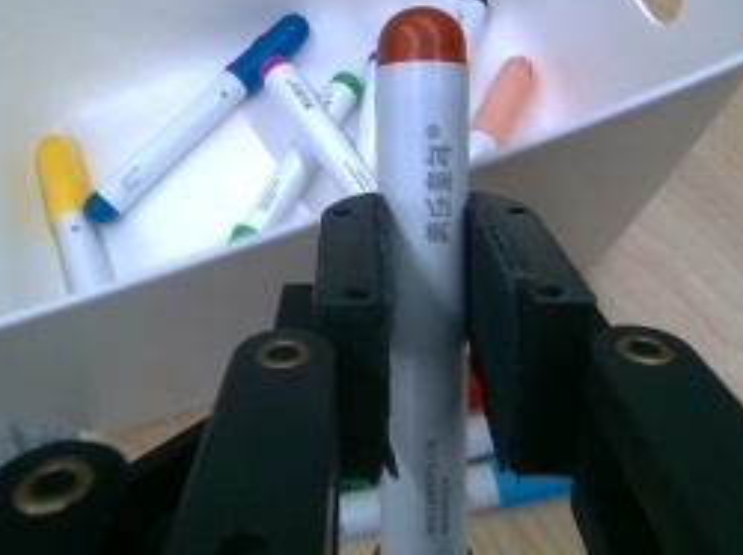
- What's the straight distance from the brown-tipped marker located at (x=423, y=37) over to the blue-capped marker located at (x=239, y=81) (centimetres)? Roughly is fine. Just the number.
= 21
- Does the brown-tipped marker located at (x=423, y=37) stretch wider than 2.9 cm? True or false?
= false
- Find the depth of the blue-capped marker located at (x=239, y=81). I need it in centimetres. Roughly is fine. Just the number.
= 30
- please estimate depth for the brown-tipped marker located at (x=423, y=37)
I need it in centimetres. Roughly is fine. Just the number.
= 10
